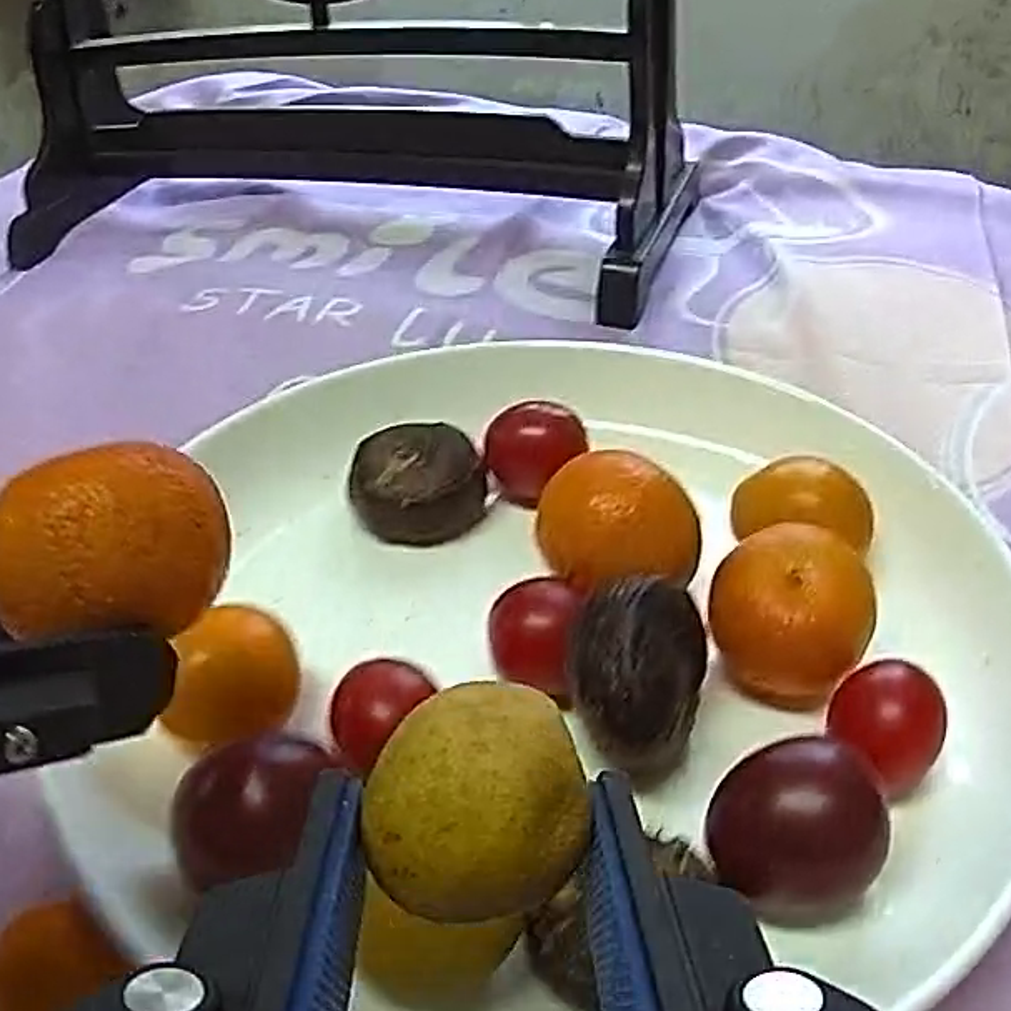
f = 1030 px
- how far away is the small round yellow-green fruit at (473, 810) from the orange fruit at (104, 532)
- Roughly 7.8 centimeters.
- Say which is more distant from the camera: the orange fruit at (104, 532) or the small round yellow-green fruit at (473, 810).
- The orange fruit.
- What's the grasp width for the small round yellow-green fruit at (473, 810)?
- Roughly 2.5 centimeters.
